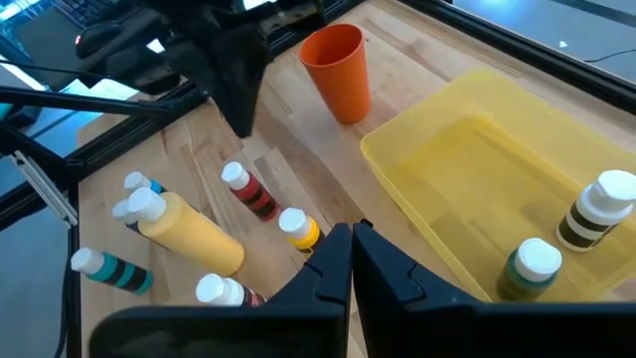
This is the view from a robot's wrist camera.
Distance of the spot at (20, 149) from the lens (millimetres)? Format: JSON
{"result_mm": 543}
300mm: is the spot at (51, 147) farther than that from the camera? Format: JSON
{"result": true}
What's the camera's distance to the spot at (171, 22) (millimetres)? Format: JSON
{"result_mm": 249}
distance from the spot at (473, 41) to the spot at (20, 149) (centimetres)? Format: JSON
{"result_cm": 77.7}
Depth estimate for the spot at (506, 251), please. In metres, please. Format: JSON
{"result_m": 0.333}
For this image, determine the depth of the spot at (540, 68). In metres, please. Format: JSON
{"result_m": 0.442}
